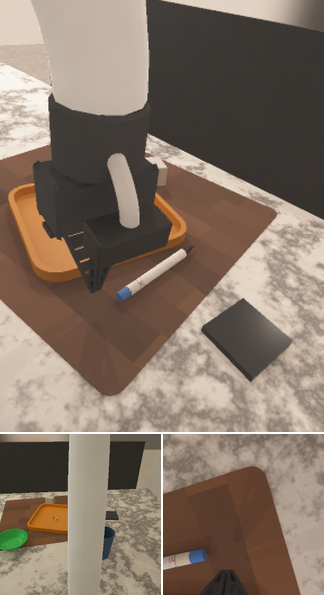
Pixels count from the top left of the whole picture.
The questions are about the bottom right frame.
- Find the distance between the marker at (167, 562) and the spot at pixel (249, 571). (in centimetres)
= 8.5
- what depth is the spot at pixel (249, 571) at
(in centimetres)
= 14.5
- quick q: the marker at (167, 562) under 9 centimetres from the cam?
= no
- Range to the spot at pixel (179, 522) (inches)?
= 5.3
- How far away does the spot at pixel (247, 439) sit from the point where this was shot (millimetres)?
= 132
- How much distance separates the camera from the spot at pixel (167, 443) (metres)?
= 0.127
